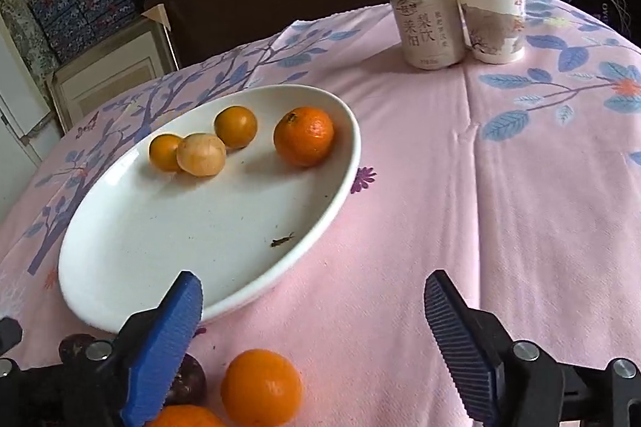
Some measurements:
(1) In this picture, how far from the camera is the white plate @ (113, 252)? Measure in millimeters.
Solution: That's 273 mm.
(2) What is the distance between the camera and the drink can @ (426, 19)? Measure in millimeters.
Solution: Depth: 302 mm.
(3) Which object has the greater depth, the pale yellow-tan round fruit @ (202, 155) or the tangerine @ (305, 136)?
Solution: Looks like the pale yellow-tan round fruit.
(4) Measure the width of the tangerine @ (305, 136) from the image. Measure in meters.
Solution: It measures about 0.045 m.
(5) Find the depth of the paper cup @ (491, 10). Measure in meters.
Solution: It's 0.268 m away.
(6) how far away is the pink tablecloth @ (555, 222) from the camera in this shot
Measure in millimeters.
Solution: Somewhere near 168 mm.
